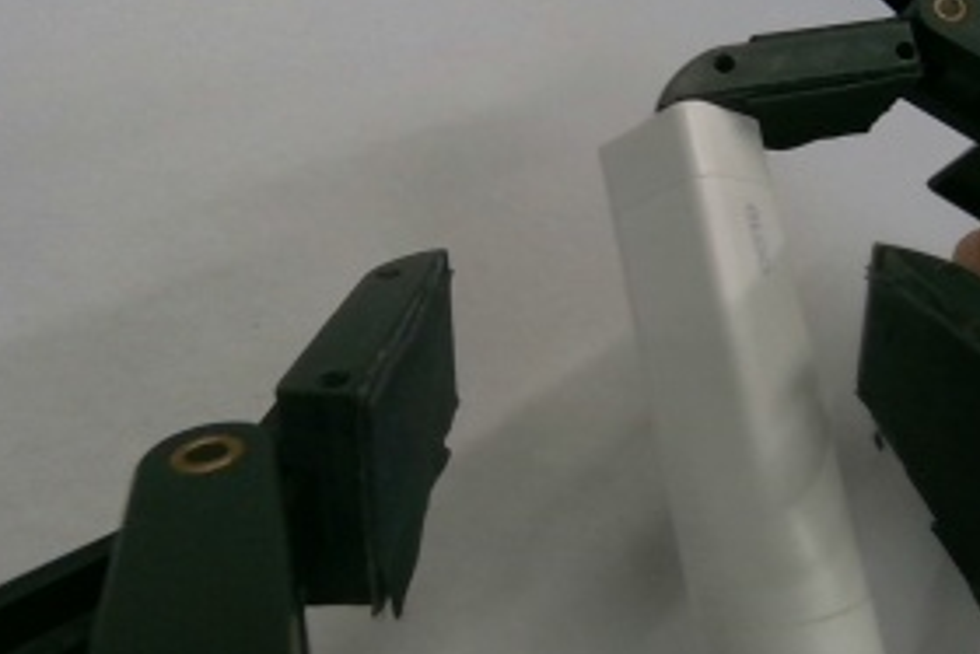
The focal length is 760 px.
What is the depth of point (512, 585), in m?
0.15
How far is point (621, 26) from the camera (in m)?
0.29
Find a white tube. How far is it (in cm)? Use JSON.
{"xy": [740, 365], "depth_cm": 10.2}
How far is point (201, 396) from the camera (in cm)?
14.3
